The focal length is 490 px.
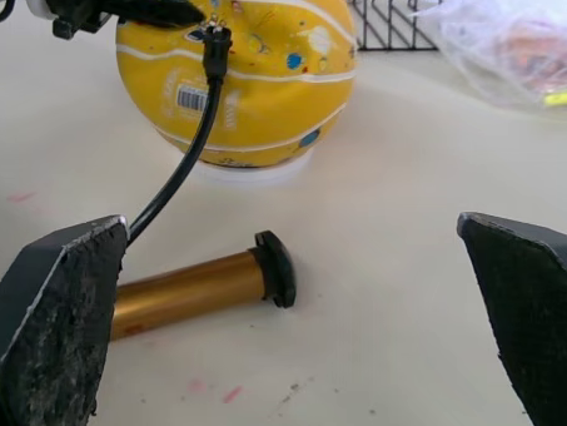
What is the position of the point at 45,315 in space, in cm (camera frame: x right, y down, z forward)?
(-3.2, 1.4, 6.4)

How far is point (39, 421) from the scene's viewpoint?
0.062 metres

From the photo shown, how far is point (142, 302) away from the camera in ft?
0.842

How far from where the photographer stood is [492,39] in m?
0.540

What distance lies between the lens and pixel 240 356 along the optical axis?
0.259m

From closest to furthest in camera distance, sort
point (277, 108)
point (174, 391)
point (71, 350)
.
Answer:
1. point (71, 350)
2. point (174, 391)
3. point (277, 108)

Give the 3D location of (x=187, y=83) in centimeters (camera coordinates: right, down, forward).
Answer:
(-6.3, -8.5, 31.3)

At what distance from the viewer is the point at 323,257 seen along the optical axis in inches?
12.46

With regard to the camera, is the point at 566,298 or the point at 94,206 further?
the point at 94,206

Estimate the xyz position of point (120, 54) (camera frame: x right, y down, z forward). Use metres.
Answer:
(-0.113, -0.110, 0.330)

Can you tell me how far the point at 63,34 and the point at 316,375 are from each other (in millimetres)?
272

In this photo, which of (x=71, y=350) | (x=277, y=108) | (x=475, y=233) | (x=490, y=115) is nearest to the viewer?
(x=71, y=350)

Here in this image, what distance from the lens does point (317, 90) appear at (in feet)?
1.022

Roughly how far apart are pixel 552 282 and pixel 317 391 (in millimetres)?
189

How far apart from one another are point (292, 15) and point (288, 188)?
12.4 cm

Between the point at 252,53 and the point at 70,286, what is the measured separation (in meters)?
0.261

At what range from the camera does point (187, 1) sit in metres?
0.310

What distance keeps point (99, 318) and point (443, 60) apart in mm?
560

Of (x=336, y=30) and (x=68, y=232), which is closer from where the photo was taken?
(x=68, y=232)

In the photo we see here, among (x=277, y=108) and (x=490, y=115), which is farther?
(x=490, y=115)

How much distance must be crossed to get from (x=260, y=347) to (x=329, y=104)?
0.532 feet

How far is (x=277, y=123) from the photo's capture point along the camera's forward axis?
31.9 cm

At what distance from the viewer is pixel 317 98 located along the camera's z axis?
1.035ft
